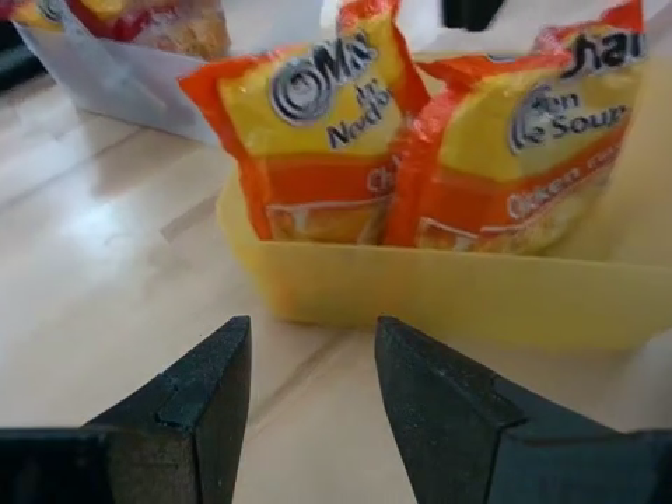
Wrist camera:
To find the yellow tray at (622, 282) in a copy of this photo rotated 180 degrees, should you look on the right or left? left
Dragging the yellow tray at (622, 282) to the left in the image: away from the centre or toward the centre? toward the centre
